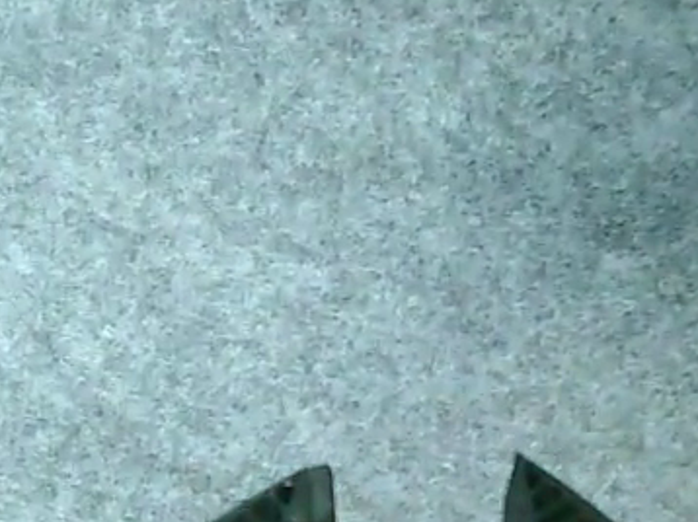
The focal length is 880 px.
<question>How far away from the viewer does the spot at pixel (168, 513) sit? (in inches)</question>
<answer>8.4 in</answer>
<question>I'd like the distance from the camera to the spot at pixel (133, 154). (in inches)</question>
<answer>7.7 in</answer>
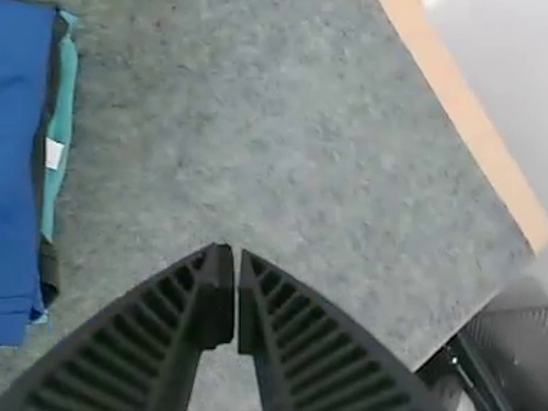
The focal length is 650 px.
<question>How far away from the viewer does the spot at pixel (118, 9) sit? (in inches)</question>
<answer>14.6 in</answer>
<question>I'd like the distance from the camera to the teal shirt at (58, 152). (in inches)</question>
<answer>12.4 in</answer>
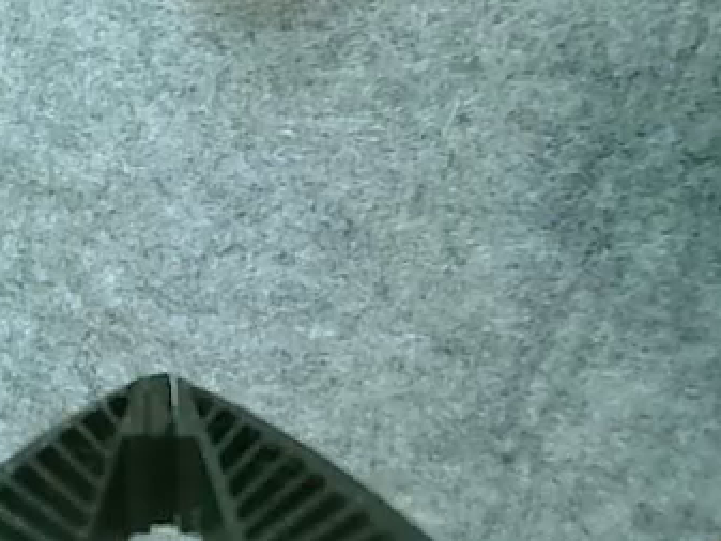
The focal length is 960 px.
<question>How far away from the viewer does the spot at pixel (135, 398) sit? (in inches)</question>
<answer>4.9 in</answer>
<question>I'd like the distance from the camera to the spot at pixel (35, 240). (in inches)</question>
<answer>9.6 in</answer>
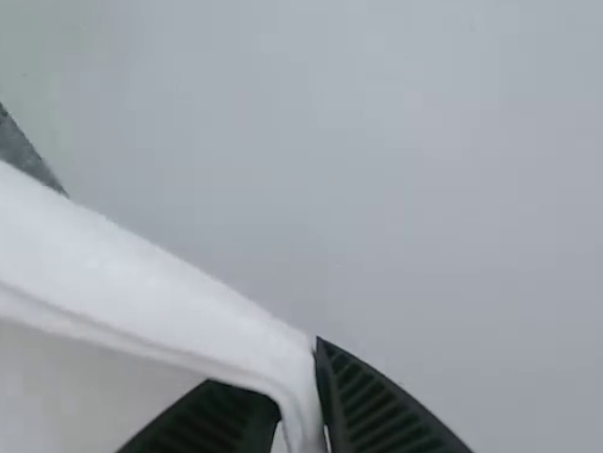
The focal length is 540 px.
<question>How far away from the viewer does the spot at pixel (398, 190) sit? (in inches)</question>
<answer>10.1 in</answer>
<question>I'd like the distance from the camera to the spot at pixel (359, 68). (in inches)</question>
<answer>9.4 in</answer>
